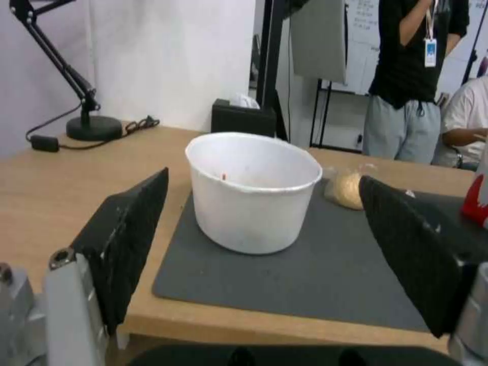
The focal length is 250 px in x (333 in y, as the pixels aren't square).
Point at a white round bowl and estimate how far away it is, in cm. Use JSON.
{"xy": [251, 210], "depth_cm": 34.4}
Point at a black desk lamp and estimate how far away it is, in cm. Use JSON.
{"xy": [85, 127], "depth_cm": 69.2}
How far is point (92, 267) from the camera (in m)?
0.08
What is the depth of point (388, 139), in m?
1.52
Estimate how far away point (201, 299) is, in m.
0.31
